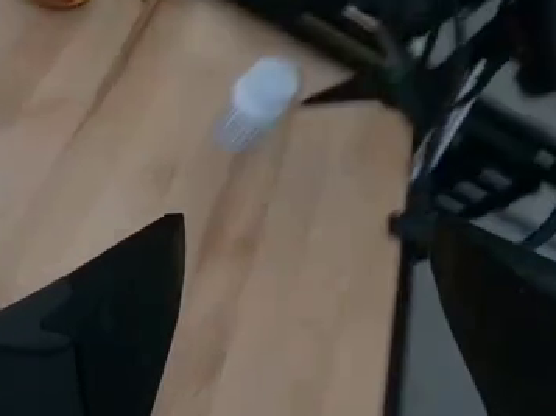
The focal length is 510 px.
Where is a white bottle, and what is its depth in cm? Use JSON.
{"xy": [265, 91], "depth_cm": 42.2}
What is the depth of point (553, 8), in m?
0.317
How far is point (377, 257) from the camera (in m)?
0.510
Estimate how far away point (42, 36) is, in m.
0.457
